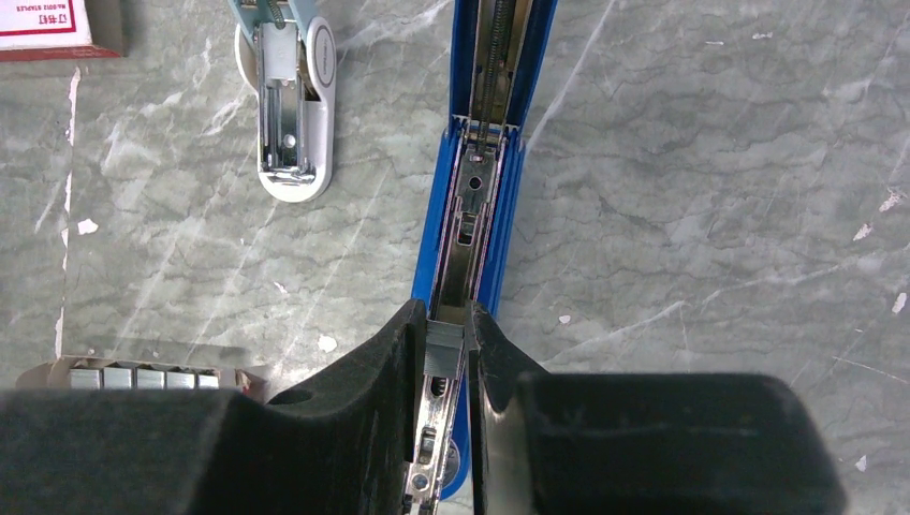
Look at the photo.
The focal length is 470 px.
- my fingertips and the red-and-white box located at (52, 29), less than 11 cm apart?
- no
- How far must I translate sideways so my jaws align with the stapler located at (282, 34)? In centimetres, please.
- left: 5.7 cm
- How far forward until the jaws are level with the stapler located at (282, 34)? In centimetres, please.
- 7.9 cm
